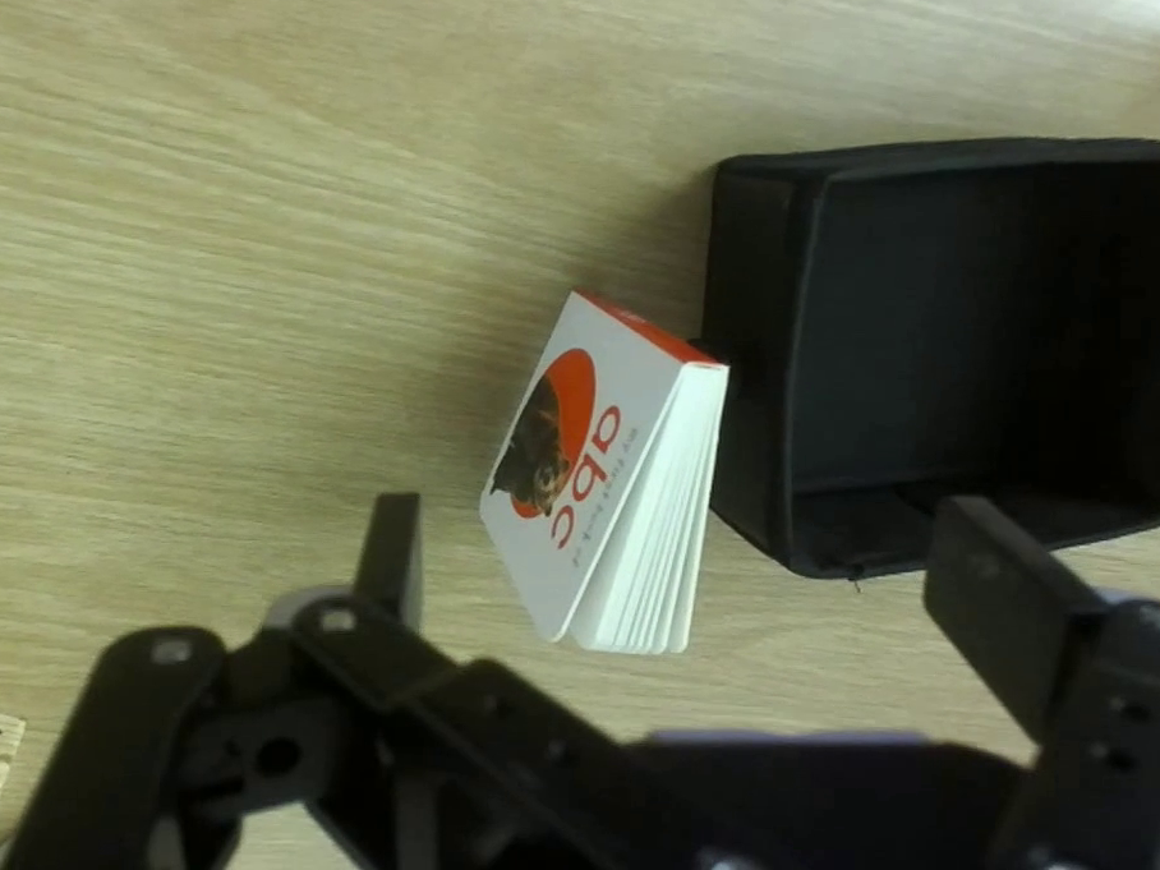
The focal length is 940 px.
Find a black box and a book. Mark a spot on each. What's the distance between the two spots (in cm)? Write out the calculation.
Black box: at (975, 290), depth ≈ 37.0 cm
Book: at (594, 495), depth ≈ 27.0 cm
Difference across the image ≈ 17.5 cm
Depth difference = 37.0 − 27.0 = 10.0 cm
Total distance = √(difference across the image² + depth difference²) = √(17.5² + 10.0²) = 20.2 cm
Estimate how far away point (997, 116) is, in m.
0.36
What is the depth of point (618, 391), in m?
0.28
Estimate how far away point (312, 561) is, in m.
0.35
